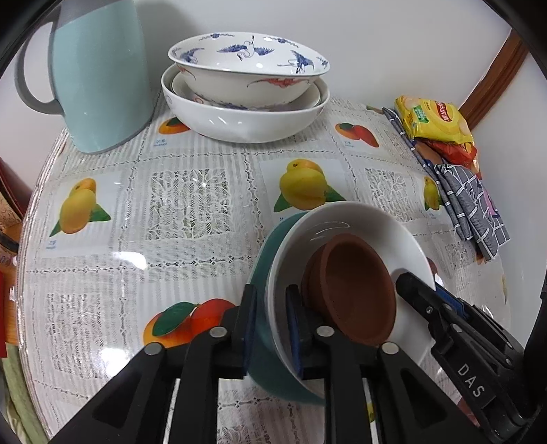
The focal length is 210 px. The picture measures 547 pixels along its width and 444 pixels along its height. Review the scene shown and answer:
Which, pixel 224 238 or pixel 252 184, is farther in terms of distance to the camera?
pixel 252 184

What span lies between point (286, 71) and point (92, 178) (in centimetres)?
27.9

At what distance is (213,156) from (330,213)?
14.6 centimetres

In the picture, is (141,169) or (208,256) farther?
(141,169)

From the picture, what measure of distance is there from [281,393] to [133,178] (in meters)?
0.23

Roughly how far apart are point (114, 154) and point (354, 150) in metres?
0.31

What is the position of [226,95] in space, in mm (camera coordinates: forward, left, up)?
(171, 42, 118)

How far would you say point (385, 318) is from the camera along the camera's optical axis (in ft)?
0.37

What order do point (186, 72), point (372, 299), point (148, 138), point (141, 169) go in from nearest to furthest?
point (372, 299) < point (186, 72) < point (141, 169) < point (148, 138)

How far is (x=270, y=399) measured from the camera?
124 millimetres

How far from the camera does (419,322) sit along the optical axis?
0.11 m

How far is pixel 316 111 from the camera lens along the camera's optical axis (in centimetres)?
18.9

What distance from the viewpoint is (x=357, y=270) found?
13.4 cm

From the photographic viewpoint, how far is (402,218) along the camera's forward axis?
23.9 cm

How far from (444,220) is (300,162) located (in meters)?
0.26

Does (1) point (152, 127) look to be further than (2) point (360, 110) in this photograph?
No

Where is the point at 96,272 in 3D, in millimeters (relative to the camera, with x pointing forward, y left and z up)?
(134, 154, -41)

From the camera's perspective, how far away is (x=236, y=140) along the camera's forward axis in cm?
20.3

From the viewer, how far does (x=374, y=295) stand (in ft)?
0.41

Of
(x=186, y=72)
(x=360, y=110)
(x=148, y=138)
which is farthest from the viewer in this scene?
(x=360, y=110)

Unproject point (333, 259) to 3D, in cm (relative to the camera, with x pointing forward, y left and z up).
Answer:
(12.8, -3.8, -2.3)

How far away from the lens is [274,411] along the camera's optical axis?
0.390 feet

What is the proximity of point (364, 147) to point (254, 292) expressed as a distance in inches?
10.98
